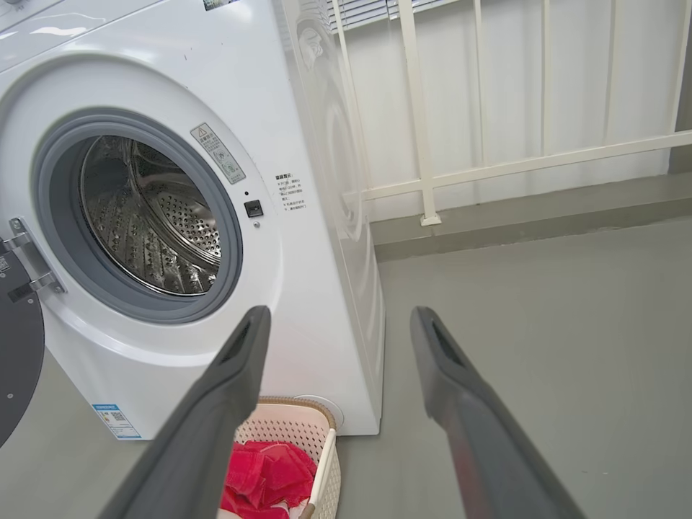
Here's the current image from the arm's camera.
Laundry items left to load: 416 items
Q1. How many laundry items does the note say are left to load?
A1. The note says 416 items are left to load.

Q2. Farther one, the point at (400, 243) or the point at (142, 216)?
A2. the point at (400, 243)

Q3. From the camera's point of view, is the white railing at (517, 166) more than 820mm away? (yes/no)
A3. yes

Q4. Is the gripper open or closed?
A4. It is open

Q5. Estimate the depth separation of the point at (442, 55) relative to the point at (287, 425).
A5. approx. 542mm

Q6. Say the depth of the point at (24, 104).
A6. approx. 426mm

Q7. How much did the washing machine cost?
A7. The photo can't tell

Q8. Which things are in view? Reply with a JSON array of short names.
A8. ["washing machine", "basket", "red cloth", "railing", "floor", "wall", "gripper fingers"]

